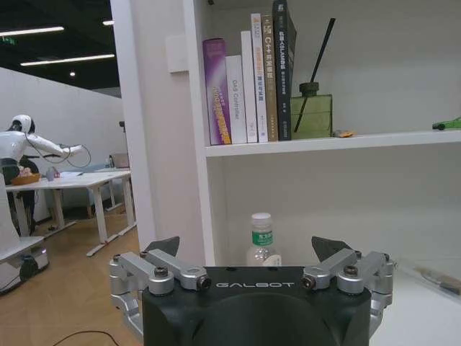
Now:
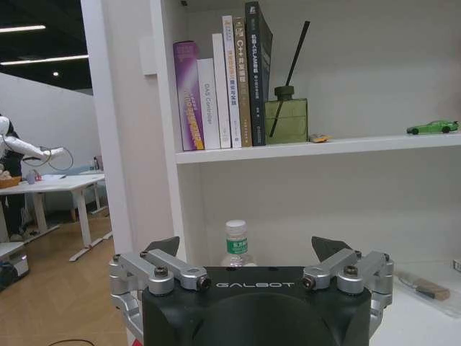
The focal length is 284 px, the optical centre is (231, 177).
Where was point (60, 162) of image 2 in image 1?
[78, 159]
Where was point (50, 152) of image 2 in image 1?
[69, 149]
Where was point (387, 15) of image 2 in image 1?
[413, 11]
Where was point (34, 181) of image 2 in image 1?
[53, 178]
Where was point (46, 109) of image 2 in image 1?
[64, 108]
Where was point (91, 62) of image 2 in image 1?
[119, 61]
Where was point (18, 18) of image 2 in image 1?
[38, 20]
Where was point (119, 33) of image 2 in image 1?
[146, 32]
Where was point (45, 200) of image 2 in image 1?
[63, 196]
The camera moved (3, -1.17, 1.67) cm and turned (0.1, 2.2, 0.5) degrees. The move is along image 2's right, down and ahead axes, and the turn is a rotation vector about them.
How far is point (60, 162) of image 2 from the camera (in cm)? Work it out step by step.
Same point in image 1: (78, 159)
Lens distortion: small
Corrected for the turn = (78, 159) rotated by (-0.1, -2.2, -0.5) degrees = (63, 161)
Shift in x = 63 - 60 = 3 px, too small to triangulate
Depth ≈ 394.0 cm
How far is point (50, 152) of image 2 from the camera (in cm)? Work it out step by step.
Same point in image 1: (69, 149)
Lens distortion: small
Corrected for the turn = (69, 149) rotated by (-0.1, -2.2, -0.5) degrees = (54, 150)
Shift in x = 54 - 50 = 4 px, too small to triangulate
Depth ≈ 255.7 cm
